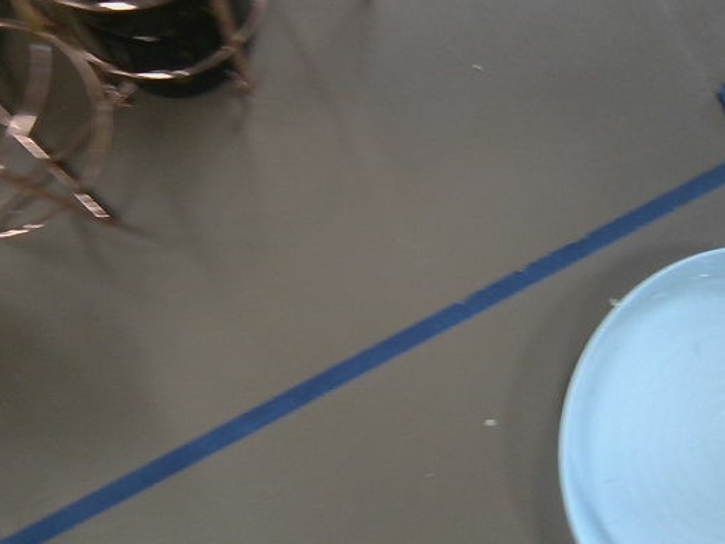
estimated 3D distance, the surface at 646,58 to the surface at 167,327: 24.9 cm
distance the surface at 358,131 to the surface at 430,522: 17.3 cm
estimated depth of the surface at 167,327: 27.0 cm
the surface at 358,131 camera distance: 28.3 cm
the surface at 430,522 distance from lens: 27.9 cm
sensor-to-surface at 649,361 distance: 29.1 cm
depth to the surface at 544,136: 29.3 cm
the surface at 646,58 z distance from camera: 29.9 cm
